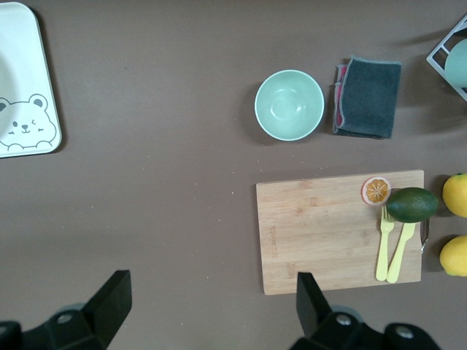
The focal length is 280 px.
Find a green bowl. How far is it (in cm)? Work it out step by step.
Pixel: (289, 102)
Edge pixels: (289, 70), (289, 140)
Span in pixels = 140 - 70 = 70 px
Real span ≈ 11.8 cm
Depth = focal length * real span / span in pixels = 280 * 11.8 / 70 = 47.2 cm
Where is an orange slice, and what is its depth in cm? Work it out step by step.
Pixel: (376, 187)
Edge pixels: (361, 191), (390, 191)
Span in pixels = 390 - 361 = 29 px
Real span ≈ 5.7 cm
Depth = focal length * real span / span in pixels = 280 * 5.7 / 29 = 55.0 cm
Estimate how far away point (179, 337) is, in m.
0.617
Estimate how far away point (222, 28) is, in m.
0.511
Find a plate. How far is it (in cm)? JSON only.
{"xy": [30, 127], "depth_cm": 53.7}
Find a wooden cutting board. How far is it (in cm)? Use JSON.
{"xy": [319, 230], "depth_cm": 55.9}
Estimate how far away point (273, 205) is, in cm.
55.1
